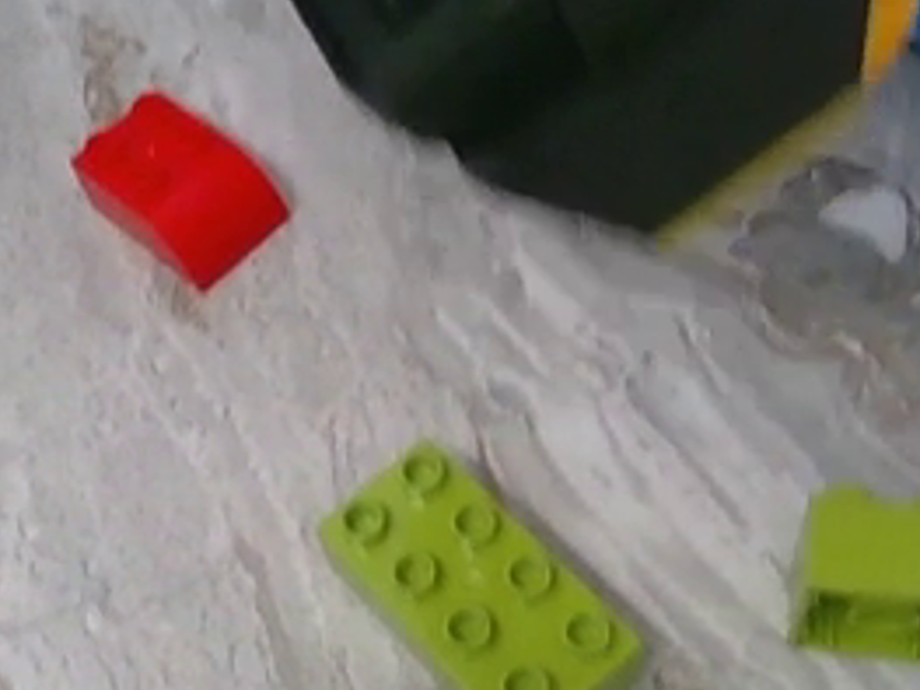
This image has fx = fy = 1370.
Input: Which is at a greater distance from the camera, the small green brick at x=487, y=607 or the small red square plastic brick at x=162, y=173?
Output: The small red square plastic brick.
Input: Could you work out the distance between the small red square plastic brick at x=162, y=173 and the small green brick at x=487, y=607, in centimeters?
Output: Approx. 14.2cm.
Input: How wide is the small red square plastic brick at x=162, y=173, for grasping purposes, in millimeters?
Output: Approx. 34mm.
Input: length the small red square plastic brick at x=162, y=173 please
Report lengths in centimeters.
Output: Approx. 4.9cm.
